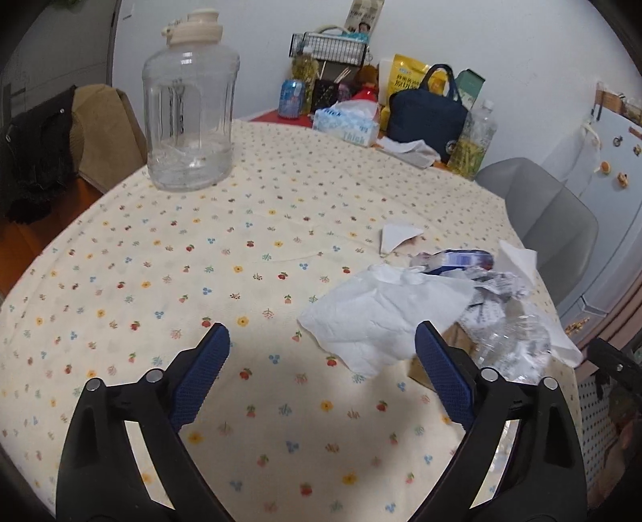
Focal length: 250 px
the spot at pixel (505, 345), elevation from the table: 57 millimetres
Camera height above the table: 151 millimetres
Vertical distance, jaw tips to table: 38 millimetres
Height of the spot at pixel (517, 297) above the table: 67 millimetres
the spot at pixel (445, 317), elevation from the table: 46 millimetres
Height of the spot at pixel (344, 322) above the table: 20 millimetres
